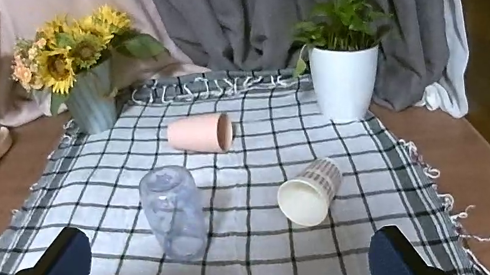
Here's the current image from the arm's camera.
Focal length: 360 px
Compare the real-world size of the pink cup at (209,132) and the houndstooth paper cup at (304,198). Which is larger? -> pink cup
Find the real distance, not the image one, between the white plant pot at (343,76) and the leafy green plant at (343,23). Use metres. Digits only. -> 0.101
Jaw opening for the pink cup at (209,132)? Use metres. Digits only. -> 0.066
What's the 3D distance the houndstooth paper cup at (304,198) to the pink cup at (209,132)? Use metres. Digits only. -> 0.228
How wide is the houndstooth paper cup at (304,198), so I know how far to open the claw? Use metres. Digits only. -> 0.062
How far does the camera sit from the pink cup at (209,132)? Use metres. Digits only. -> 0.635
